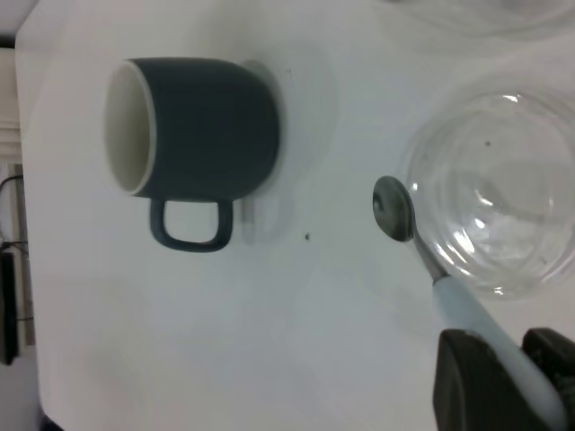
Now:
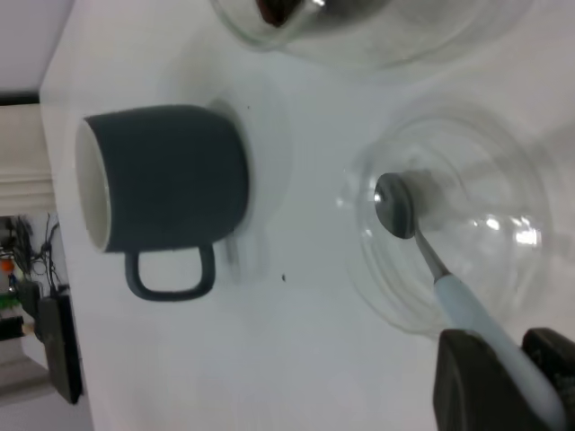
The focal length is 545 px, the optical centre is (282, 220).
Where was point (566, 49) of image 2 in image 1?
out of view
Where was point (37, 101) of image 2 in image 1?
[12, 47]
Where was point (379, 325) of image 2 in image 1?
[411, 284]
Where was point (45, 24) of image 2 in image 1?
out of view
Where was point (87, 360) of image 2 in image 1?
[41, 318]
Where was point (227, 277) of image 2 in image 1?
[239, 236]
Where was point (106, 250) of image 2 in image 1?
[137, 193]
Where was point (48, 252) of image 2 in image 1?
out of view
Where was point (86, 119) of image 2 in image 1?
[133, 60]
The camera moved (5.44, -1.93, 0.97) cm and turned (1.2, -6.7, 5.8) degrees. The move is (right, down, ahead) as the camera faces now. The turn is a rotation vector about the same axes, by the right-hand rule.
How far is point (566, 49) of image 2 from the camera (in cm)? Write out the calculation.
Same point in image 1: out of view, so can't triangulate
Depth ≈ 16.5 cm
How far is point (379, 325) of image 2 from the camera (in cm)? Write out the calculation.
Same point in image 1: (411, 284)
Lens distortion: small
Corrected for the turn = (411, 284) rotated by (-1.2, 6.7, -5.8) degrees = (488, 281)
Parallax in x = 488 − 379 = 109 px
Pixels from centre = 488 − 282 = 206 px
Depth = (focal length × move right − pixels from centre × move ahead) ÷ parallax = (545 × 5.44 − 206 × 0.97) ÷ 109 = (2964.8 − 199.82) ÷ 109 = 2764.98 ÷ 109 = 25.4 cm
